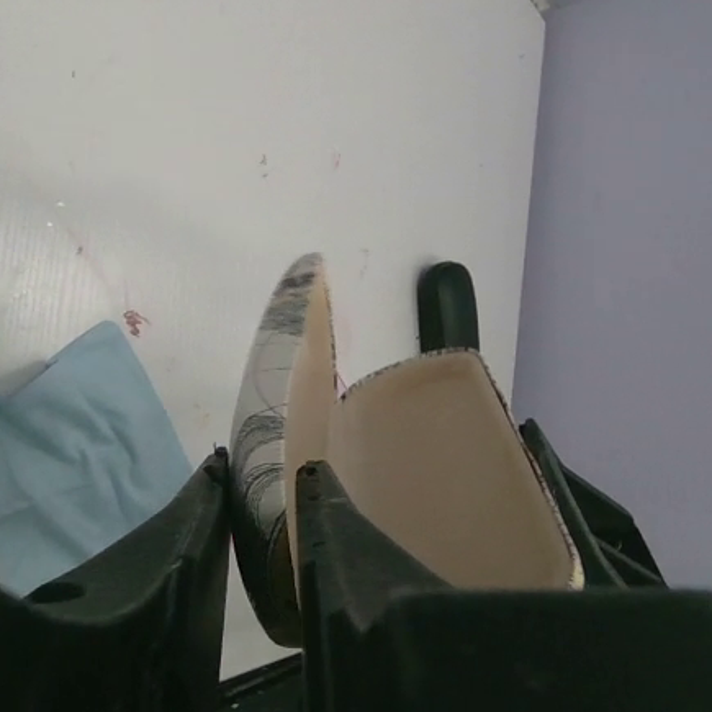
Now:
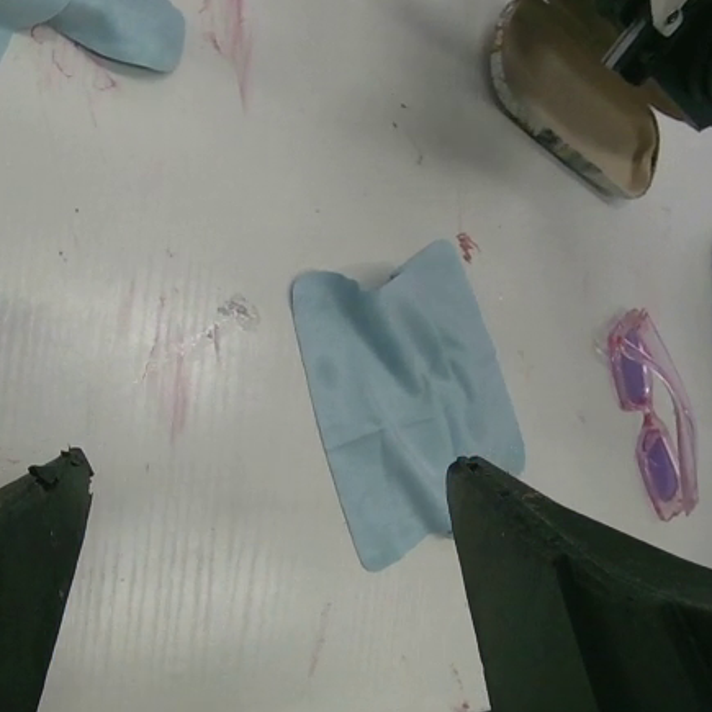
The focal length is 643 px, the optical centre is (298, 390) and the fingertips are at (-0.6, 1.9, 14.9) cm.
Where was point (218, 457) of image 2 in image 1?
out of view
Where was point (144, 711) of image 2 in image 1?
out of view
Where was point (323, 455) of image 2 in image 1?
out of view
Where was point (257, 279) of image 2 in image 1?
out of view
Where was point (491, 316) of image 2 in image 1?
[161, 380]
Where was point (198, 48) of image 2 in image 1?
out of view
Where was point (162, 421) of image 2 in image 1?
out of view
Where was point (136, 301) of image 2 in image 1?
out of view
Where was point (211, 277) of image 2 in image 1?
out of view
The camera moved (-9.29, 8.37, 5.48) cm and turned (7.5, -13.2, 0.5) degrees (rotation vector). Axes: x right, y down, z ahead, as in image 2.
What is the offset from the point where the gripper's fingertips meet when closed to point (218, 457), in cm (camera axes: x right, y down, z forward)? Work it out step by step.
Same point in image 1: out of view, so can't triangulate
Estimated depth ≈ 23.5 cm
Right of the camera = (x - centre x) * depth / focal length = (218 - 298) * 23.5 / 643 = -2.9 cm
Down from the camera = (y - centre y) * depth / focal length = (457 - 390) * 23.5 / 643 = 2.4 cm
Offset = (right, down, depth) - fingertips = (-2.9, 2.4, 23.5) - (-0.6, 1.9, 14.9) = (-2.3, 0.5, 8.6) cm
Between the fingers? no
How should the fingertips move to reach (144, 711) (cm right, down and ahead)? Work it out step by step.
Same point in image 1: out of view, so can't triangulate
Estimated depth ≈ 21.5 cm
Right of the camera = (x - centre x) * depth / focal length = (144 - 298) * 21.5 / 643 = -5.1 cm
Down from the camera = (y - centre y) * depth / focal length = (711 - 390) * 21.5 / 643 = 10.7 cm
Offset = (right, down, depth) - fingertips = (-5.1, 10.7, 21.5) - (-0.6, 1.9, 14.9) = (-4.5, 8.8, 6.6) cm
Between the fingers? no
